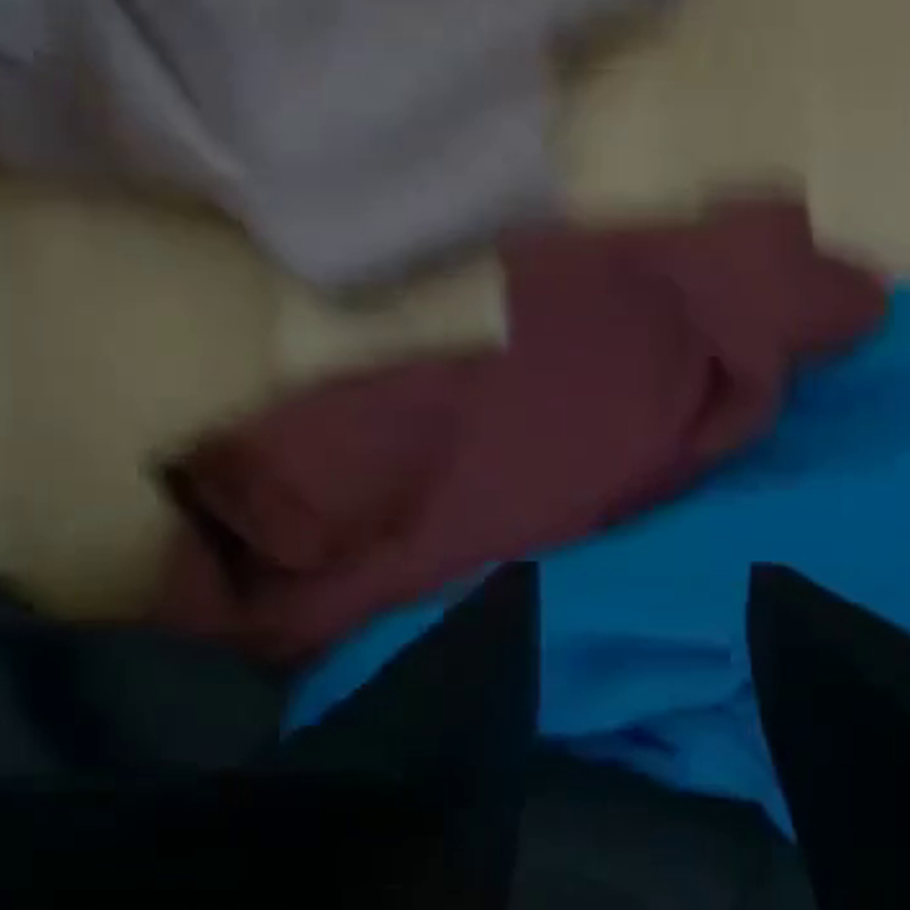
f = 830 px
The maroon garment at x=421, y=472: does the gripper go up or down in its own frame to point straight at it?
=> down
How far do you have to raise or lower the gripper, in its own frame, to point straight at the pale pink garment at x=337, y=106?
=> 6.9cm up
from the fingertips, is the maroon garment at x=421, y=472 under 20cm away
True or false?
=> true
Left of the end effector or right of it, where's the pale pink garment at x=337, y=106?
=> left
